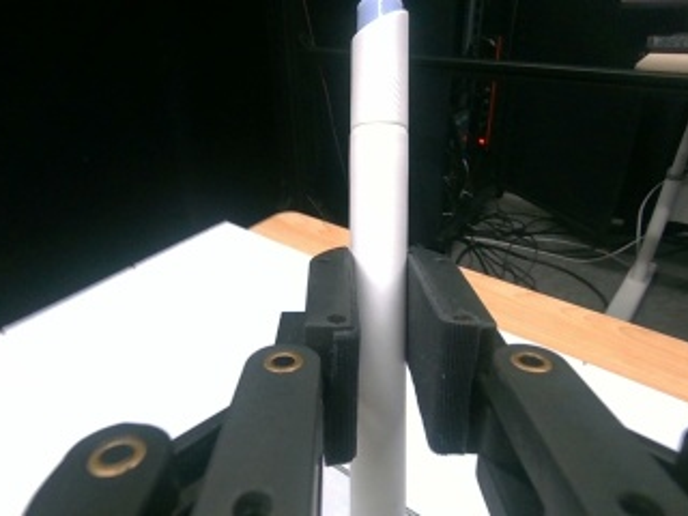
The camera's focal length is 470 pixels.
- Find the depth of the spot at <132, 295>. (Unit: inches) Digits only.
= 17.0
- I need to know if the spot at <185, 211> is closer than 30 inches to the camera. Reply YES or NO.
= NO
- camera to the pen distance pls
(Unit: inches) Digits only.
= 3.4
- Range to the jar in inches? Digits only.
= jar not visible
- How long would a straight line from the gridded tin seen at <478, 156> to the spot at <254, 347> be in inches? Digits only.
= not in frame
